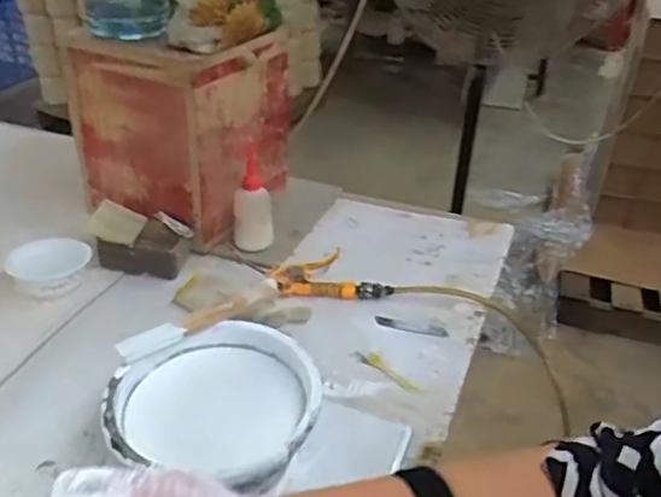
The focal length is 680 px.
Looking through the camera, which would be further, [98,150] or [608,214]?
[608,214]

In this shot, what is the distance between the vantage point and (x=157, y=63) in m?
0.92

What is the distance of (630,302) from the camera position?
1.90 metres

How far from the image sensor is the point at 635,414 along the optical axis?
1.78m

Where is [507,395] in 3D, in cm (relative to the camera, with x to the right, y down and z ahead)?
(42.8, 35.5, 163.8)

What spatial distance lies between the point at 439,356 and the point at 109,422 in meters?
0.42

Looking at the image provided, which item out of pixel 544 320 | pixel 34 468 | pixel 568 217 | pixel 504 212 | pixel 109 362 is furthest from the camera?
pixel 504 212

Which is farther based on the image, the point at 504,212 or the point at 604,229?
the point at 504,212

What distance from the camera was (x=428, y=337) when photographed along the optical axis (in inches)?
35.70

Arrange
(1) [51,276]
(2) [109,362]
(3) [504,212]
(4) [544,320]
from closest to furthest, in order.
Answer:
(2) [109,362]
(1) [51,276]
(4) [544,320]
(3) [504,212]

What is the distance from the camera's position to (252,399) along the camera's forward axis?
2.477 ft

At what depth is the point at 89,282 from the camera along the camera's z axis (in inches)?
38.77

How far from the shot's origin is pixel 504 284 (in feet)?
6.77

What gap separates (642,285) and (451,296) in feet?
4.03

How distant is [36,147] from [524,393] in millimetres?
1222

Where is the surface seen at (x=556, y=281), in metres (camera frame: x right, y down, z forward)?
(0.637, 0.093, 1.905)

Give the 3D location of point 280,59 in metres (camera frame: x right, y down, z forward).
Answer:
(-0.080, -0.303, 1.084)

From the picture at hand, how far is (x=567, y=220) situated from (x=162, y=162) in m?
1.48

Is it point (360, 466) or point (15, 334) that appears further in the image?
point (15, 334)

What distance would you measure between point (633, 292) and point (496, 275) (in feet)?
3.50

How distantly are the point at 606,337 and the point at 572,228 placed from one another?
0.35 metres

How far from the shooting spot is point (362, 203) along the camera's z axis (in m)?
1.22

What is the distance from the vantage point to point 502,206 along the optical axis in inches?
102.98
